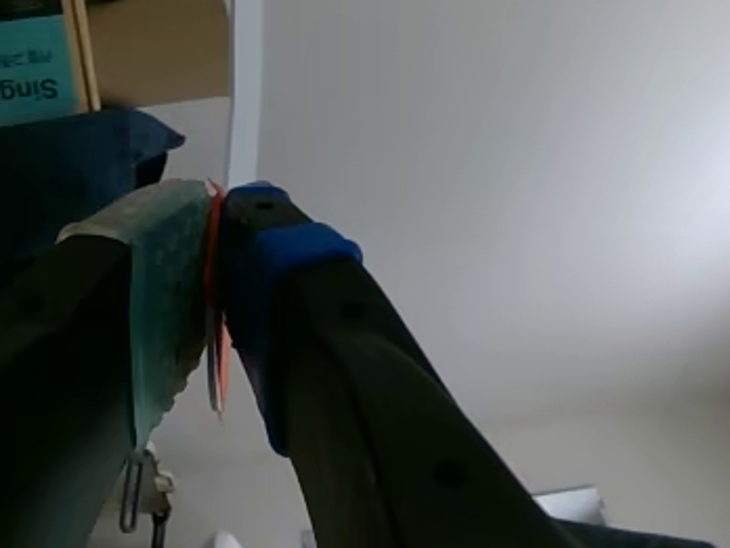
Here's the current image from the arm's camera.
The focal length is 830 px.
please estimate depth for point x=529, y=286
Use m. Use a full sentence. Measured from the camera, point x=529, y=286 is 1.869 m away.
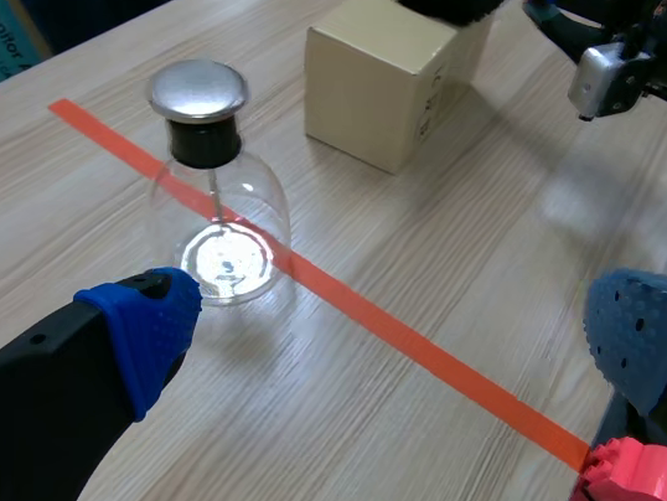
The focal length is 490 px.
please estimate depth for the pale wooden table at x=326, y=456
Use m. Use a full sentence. Measured from the camera, the pale wooden table at x=326, y=456 is 0.290 m away.
